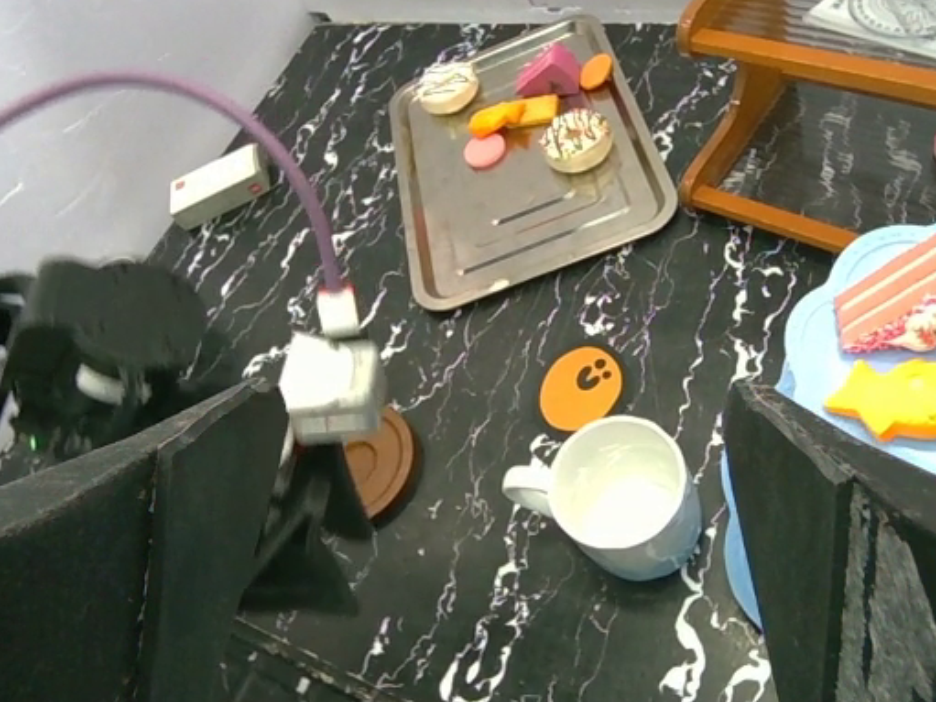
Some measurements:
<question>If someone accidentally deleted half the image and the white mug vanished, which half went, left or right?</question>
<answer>right</answer>
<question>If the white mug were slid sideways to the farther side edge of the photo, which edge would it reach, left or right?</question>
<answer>left</answer>
